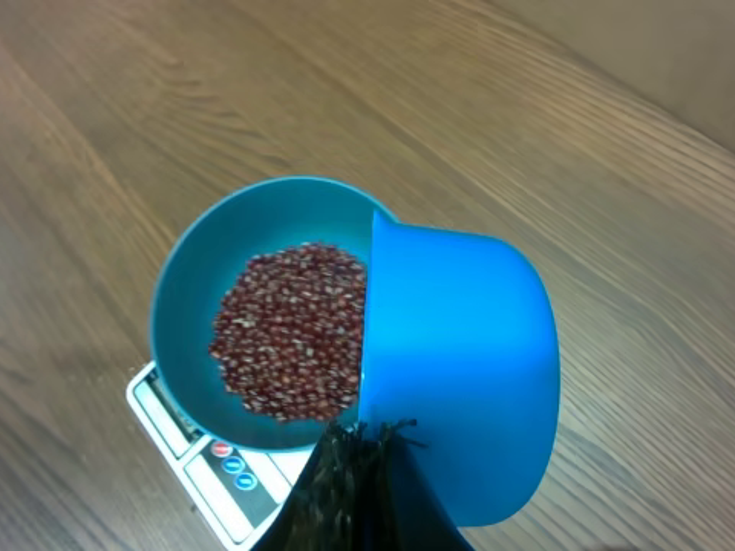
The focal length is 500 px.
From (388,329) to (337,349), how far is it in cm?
22.1

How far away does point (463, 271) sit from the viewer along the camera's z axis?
0.119m

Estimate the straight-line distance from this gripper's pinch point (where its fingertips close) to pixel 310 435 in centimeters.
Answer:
21.2

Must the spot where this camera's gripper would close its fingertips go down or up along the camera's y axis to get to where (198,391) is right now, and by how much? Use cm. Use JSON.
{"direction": "down", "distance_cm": 3.7}

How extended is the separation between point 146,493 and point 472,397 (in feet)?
1.139

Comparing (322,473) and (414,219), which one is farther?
(414,219)

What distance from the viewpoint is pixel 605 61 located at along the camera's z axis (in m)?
0.424

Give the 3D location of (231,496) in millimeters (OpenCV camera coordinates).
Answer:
(-93, 152, 342)

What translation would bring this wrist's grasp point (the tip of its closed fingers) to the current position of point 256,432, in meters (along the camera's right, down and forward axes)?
(-0.068, 0.060, 0.204)

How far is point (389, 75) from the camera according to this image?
0.464 m

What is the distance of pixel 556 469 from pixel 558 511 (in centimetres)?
2.7

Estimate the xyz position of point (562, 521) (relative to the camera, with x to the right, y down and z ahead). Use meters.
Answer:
(0.128, 0.161, 0.322)

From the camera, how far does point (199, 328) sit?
0.337 metres

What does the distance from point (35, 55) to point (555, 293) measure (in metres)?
0.587

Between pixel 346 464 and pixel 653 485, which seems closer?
pixel 346 464

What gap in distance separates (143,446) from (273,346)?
14.5cm

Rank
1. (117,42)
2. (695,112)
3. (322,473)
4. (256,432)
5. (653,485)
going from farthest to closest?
(117,42) > (695,112) > (653,485) > (256,432) > (322,473)

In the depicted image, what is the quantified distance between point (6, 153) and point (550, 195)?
522 mm

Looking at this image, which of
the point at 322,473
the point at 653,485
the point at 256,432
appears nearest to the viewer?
the point at 322,473

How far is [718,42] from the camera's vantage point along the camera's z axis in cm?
34.0

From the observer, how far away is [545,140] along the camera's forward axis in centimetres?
41.8

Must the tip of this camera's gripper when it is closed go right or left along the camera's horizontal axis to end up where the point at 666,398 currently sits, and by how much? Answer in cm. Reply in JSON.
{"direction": "right", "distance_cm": 20.5}

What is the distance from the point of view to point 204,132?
0.471 m

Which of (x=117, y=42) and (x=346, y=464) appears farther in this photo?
(x=117, y=42)

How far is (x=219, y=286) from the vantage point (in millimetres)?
353

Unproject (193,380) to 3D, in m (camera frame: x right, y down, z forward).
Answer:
(-0.108, 0.065, 0.310)

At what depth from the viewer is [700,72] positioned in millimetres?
366
